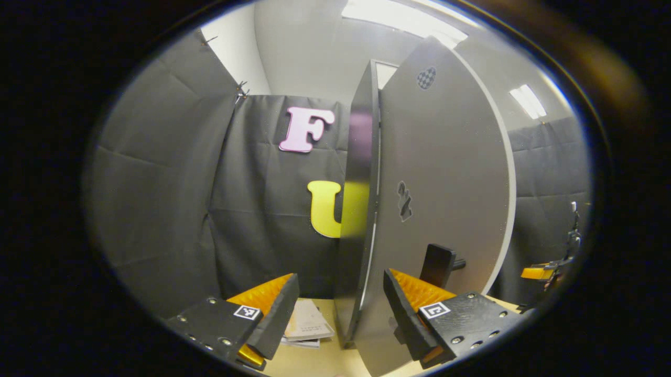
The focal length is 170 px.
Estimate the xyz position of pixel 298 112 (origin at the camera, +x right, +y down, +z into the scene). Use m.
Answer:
(-0.226, -0.529, 0.879)

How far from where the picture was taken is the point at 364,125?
0.413 metres

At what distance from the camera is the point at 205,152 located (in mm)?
634

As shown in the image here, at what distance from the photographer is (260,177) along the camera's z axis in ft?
2.608

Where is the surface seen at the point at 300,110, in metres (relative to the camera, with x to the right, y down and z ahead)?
(-0.215, -0.547, 0.882)

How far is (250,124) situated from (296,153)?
36.4 cm

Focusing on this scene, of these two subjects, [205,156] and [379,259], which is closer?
[379,259]

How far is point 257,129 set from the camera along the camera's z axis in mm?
820

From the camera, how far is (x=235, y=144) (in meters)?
0.782

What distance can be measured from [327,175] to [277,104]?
60.3cm

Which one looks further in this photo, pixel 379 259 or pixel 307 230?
pixel 307 230

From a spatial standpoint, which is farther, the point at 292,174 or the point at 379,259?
the point at 292,174

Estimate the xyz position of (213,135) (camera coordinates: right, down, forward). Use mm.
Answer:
(-660, -338, 668)

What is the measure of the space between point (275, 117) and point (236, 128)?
0.250 meters

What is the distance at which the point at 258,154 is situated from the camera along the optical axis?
0.807 metres

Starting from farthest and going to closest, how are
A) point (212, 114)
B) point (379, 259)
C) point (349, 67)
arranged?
1. point (349, 67)
2. point (212, 114)
3. point (379, 259)

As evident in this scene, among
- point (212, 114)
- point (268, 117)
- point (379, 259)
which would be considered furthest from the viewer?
point (268, 117)

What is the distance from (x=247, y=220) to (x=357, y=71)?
210.8 cm

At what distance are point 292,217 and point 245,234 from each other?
0.279m

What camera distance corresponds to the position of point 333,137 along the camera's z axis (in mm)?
904

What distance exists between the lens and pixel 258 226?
762mm

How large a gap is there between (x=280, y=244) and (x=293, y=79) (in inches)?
86.38

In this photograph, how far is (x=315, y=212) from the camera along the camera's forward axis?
819 millimetres
